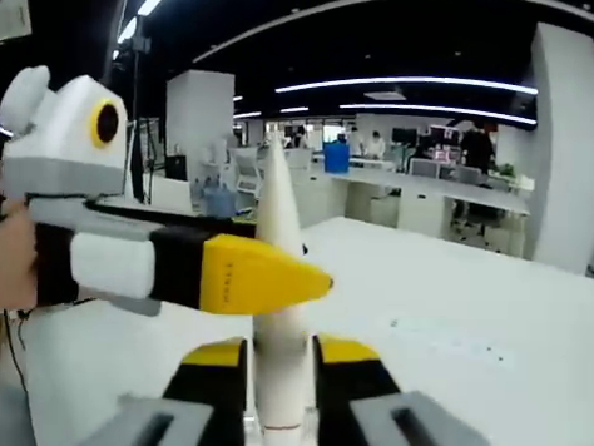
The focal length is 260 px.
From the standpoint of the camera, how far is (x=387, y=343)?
39.0 cm

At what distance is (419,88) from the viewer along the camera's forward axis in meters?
4.147

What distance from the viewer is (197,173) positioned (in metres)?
4.100

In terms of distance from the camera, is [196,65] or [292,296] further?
[196,65]

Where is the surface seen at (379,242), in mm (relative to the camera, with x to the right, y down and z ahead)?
(275, 65, 850)

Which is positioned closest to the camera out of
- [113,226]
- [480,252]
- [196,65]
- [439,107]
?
[113,226]

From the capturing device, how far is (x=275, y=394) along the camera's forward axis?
0.099 metres

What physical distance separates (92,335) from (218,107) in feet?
14.919

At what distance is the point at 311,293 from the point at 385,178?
106.68 inches

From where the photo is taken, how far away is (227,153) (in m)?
3.766

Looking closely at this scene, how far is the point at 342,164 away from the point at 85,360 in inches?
111.49

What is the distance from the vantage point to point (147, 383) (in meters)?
0.275

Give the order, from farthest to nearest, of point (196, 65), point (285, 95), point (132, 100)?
point (285, 95) > point (196, 65) > point (132, 100)

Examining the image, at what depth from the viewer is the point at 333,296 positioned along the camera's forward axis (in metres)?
0.539

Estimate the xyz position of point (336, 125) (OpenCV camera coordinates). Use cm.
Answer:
(80.0, -192.6, 495.5)

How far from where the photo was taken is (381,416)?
5.0cm

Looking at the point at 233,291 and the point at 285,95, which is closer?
the point at 233,291

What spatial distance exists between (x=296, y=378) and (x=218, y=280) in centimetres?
6.5

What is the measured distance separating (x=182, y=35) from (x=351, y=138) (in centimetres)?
358.0

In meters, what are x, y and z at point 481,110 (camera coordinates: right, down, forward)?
(3.646, -2.150, 3.862)

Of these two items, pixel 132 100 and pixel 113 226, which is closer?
pixel 113 226

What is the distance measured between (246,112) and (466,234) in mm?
4560

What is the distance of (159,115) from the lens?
4.153 meters
